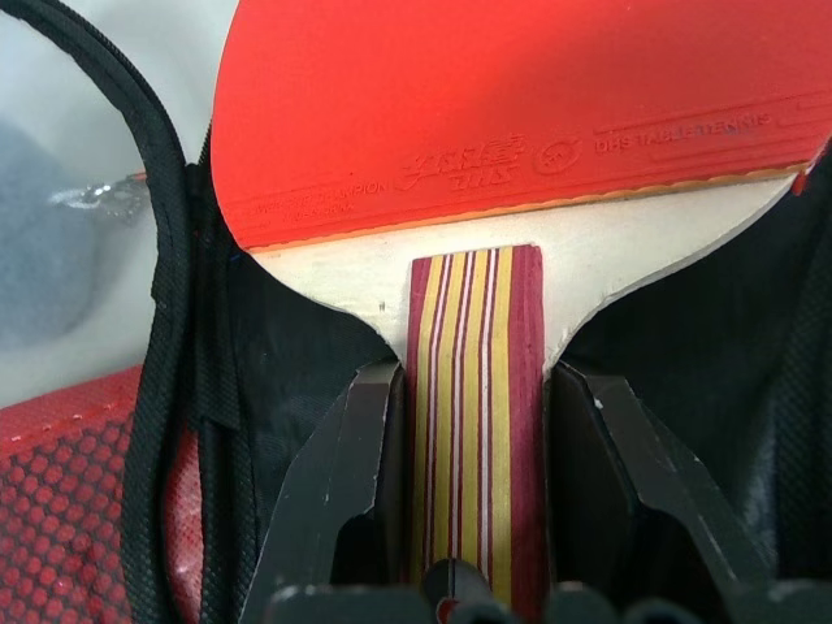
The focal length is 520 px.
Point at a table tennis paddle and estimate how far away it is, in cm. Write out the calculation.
Position in the image: (391, 135)
Opposite edges: (225, 217), (755, 217)
Size in the image = 755 - 225 = 530 px
Physical size: about 10.5 cm
Distance from the camera = focal length * physical size / size in the image = 520 * 10.5 / 530 = 10.3 cm
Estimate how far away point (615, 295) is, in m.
0.087
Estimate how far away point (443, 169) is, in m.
0.104
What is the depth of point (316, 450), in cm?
6.8
